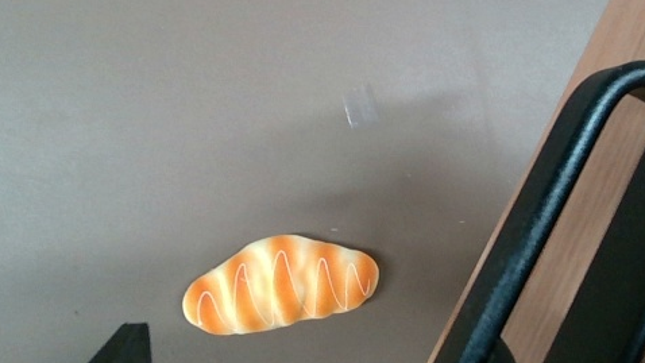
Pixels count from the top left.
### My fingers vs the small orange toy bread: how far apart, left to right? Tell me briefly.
It comes to 27 mm left.

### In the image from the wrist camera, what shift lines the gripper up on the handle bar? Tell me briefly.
Translate 61 mm right and 42 mm up.

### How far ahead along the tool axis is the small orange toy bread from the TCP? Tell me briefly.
It's 186 mm.

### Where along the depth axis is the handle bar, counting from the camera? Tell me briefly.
Estimated at 120 mm.

